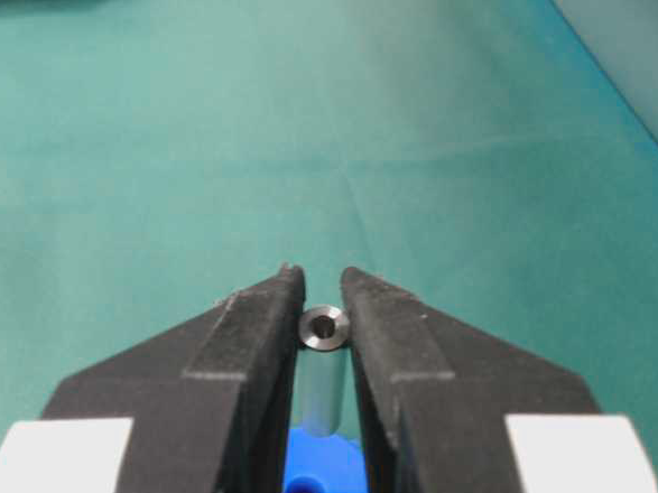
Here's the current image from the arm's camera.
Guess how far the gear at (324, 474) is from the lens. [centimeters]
23.8 cm
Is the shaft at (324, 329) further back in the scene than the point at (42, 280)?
no
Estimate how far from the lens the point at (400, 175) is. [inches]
15.6 in
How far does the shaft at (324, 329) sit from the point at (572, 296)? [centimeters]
22.8 cm
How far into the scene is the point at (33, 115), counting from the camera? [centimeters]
40.6 cm
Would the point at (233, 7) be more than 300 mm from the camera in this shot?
yes
